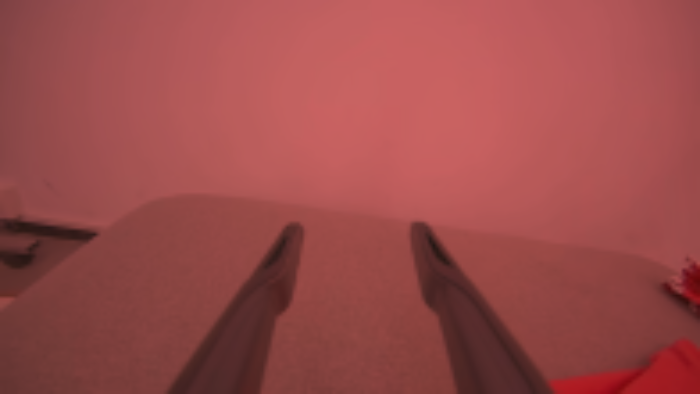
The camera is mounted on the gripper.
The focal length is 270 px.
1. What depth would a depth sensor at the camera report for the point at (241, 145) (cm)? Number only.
66.6
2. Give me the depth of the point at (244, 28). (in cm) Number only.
55.8
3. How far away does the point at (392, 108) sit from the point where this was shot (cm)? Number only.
64.5
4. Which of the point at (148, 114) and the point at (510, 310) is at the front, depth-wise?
point at (510, 310)
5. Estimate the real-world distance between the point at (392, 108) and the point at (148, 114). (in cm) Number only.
58.9
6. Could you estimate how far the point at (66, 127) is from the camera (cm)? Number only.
62.8
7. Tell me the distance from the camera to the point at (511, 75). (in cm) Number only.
62.3
